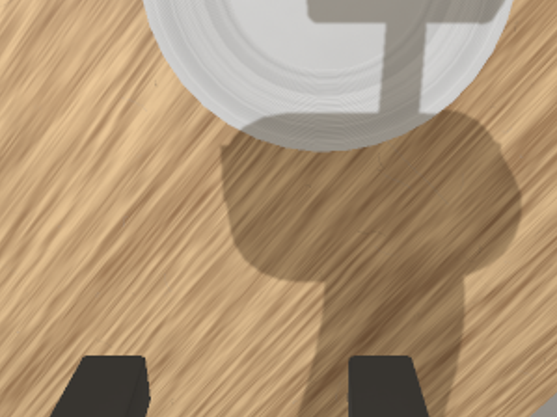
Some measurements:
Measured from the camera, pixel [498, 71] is 0.41 m away.
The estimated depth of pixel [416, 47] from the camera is 0.40 m.
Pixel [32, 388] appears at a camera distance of 0.50 m.
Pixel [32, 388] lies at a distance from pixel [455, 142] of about 0.32 m.
